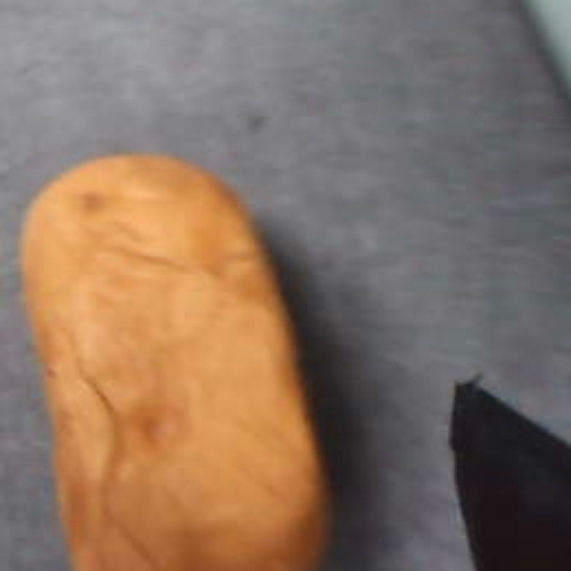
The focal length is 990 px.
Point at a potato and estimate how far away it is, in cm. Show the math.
Location: (170, 396)
Opposite edges: (51, 420), (302, 377)
Size in the image = sqrt((302 - 51)^2 + (420 - 377)^2) = 255 px
Real size: about 4.5 cm
Depth = focal length * real size / size in the image = 990 * 4.5 / 255 = 17.5 cm
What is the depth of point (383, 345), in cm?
22.2
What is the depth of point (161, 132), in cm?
24.7
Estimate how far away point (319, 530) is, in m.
0.17
